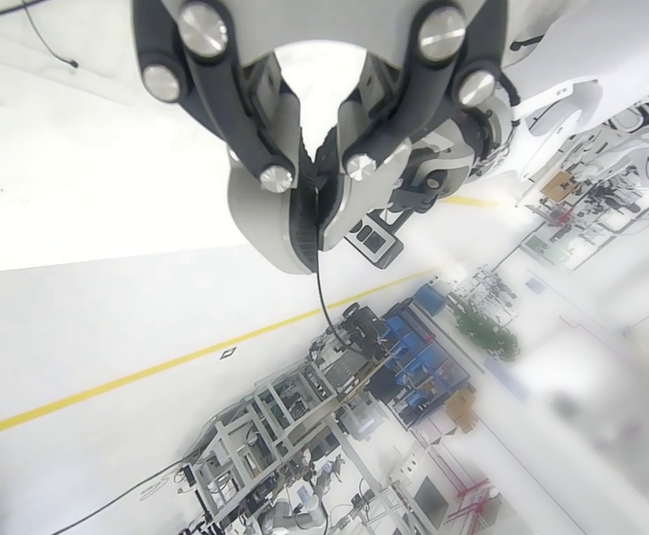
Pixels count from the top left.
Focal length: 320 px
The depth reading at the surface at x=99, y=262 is 1.2 meters.
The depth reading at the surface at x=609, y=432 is 5.7 meters.
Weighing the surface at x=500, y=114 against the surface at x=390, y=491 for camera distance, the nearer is the surface at x=500, y=114.
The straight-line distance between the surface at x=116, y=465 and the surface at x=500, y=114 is 3.6 meters.
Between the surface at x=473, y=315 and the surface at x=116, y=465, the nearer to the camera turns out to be the surface at x=116, y=465.
